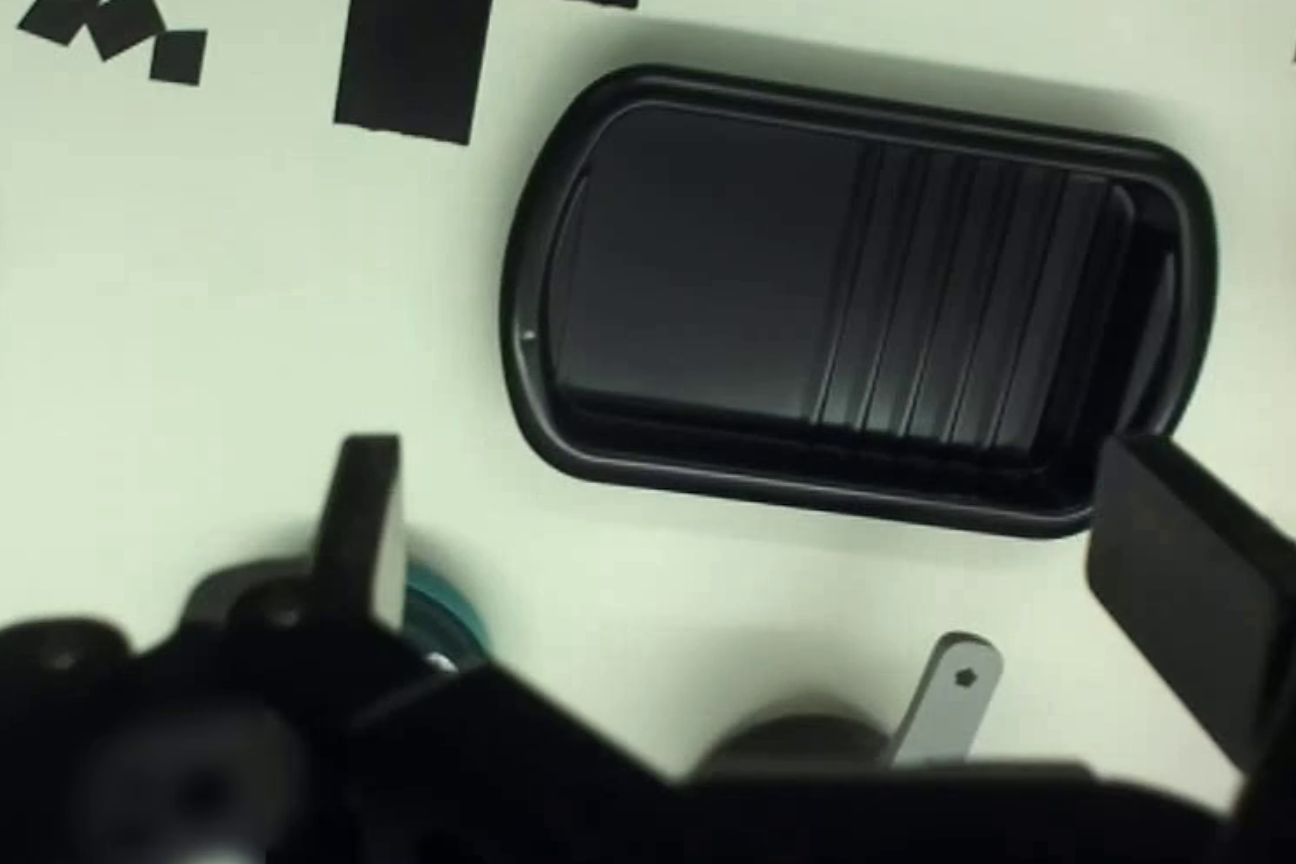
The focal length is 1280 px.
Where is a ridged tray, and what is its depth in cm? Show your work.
Pixel: (700, 257)
Endpoints: (506, 254), (1201, 361)
Span in pixels = √((1201 - 506)² + (361 - 254)²) = 703 px
Real span ≈ 25.5 cm
Depth = focal length · real span / span in pixels = 1280 · 25.5 / 703 = 46.4 cm
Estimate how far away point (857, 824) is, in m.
0.09
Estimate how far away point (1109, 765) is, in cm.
54.8
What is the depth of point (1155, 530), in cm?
14.4
